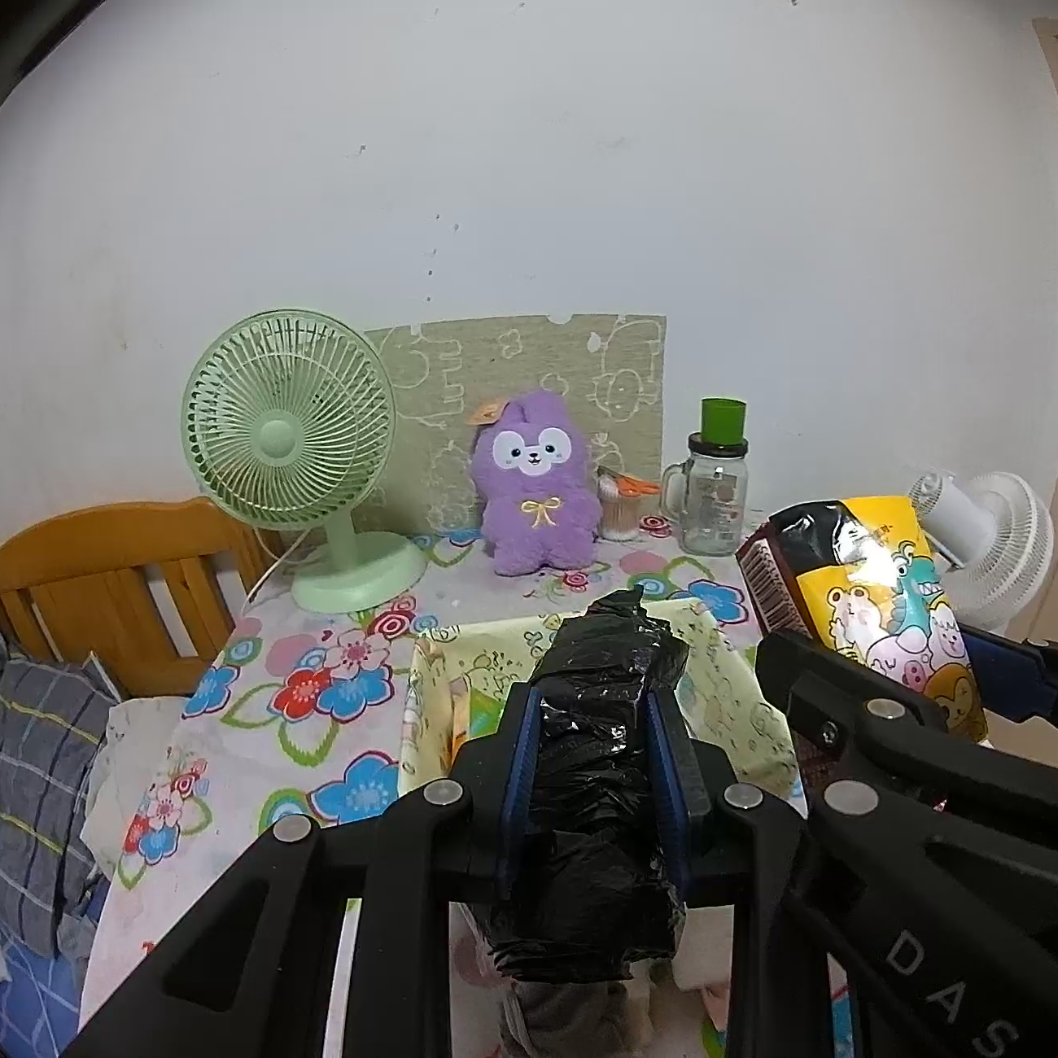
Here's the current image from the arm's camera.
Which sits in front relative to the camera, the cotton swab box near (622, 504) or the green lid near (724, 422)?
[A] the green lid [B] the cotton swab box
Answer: A
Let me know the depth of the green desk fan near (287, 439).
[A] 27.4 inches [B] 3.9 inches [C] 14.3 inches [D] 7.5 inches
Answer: C
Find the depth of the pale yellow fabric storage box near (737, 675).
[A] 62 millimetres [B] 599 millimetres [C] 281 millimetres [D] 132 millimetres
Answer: C
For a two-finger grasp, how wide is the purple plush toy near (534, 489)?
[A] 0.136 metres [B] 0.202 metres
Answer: A
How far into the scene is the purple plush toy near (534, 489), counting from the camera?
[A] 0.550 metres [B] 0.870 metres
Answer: A
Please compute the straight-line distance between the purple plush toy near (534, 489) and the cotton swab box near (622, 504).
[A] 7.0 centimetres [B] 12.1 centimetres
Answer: B
